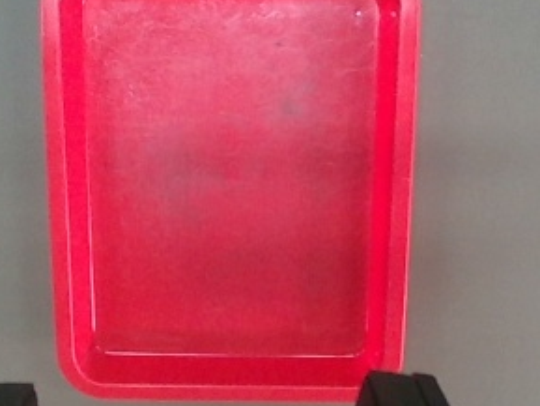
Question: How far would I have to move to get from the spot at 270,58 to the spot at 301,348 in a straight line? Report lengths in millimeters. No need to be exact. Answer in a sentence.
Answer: The segment joining the spot at 270,58 and the spot at 301,348 has a length of 231 millimetres.

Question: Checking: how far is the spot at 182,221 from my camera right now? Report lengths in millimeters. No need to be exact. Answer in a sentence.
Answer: Seen from the camera, the spot at 182,221 lies at a depth of 561 millimetres.

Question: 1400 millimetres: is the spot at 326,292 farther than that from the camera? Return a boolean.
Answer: False

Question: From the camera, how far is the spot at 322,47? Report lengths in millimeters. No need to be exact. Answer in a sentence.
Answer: In this image, the depth of the spot at 322,47 is roughly 531 millimetres.

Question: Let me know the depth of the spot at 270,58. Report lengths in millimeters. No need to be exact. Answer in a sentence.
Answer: The photo places the spot at 270,58 at a depth of 532 millimetres.

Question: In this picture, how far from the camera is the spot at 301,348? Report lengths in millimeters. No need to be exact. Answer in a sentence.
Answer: The spot at 301,348 appears at a camera distance of 588 millimetres.

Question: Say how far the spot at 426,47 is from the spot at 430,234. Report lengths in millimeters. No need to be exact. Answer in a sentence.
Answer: The estimated distance from the spot at 430,234 to the spot at 426,47 is 144 millimetres.

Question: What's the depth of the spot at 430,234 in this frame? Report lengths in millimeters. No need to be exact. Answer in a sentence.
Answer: The camera is separated from the spot at 430,234 by 568 millimetres.

